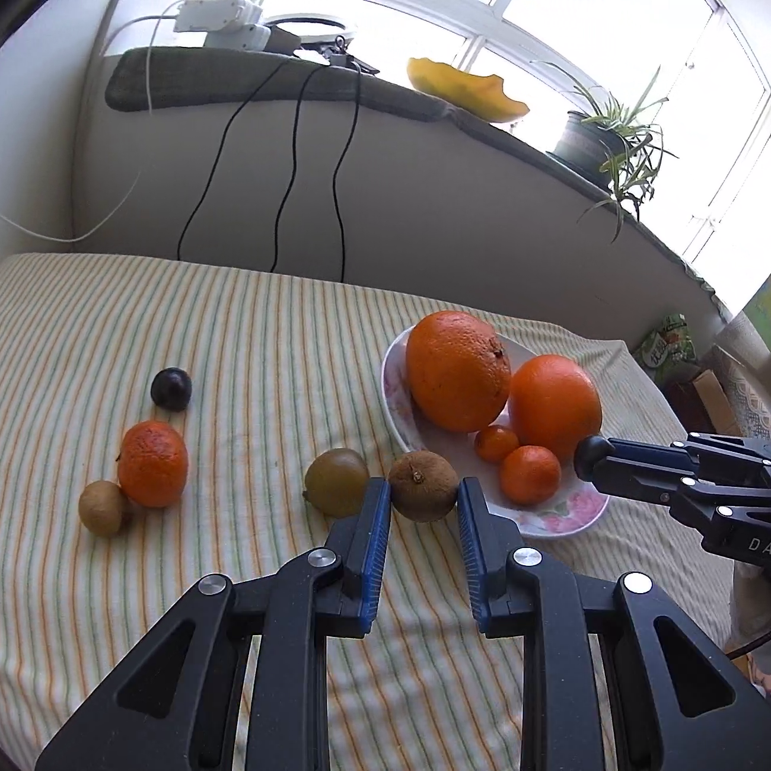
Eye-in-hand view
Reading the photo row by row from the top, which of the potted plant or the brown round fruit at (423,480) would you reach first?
the potted plant

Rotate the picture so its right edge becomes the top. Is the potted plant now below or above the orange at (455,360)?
above

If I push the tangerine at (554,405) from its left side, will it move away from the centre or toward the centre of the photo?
away from the centre

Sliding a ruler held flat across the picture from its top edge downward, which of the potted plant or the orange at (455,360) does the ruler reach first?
the potted plant

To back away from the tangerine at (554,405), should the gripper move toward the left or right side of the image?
left

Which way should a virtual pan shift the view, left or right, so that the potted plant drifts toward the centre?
right

